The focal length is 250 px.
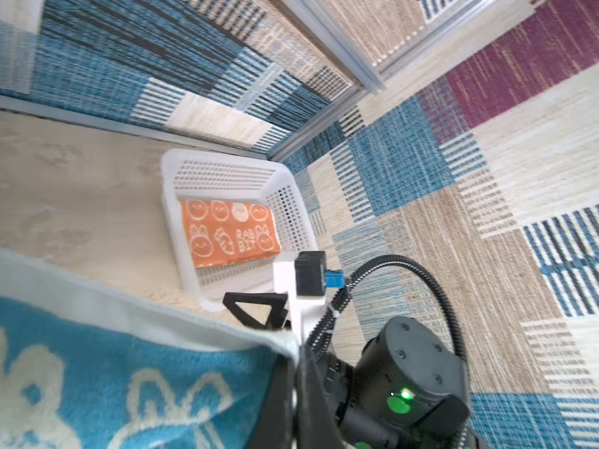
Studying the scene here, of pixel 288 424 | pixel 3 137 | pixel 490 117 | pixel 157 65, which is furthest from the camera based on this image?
pixel 490 117

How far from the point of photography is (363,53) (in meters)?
0.536

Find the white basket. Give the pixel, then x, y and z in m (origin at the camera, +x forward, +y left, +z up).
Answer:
[173,202], at (0.395, 0.200, 0.033)

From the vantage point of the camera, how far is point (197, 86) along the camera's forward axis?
49.5 centimetres

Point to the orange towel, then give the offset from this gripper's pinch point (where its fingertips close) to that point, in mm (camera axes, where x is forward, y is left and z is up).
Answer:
(229,233), offset (462, 155, 31)

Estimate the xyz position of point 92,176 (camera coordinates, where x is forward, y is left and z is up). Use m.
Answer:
(0.415, 0.346, 0.076)

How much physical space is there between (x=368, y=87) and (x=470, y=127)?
0.772 feet

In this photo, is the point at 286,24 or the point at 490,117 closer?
the point at 286,24

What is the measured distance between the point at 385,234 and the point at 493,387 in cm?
35.8

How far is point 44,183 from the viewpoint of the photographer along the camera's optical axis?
14.37 inches

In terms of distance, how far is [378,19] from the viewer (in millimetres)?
471

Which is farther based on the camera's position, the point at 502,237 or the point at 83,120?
the point at 502,237

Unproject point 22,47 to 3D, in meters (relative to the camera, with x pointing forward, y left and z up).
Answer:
(0.334, 0.381, 0.228)

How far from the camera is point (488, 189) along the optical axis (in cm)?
50.5

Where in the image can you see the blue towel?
(106, 369)

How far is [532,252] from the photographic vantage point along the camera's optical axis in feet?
1.552

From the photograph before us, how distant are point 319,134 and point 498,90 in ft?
1.345

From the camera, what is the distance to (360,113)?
0.653 metres

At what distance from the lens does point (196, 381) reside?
10.2 cm

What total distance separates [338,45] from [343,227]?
40.3 centimetres
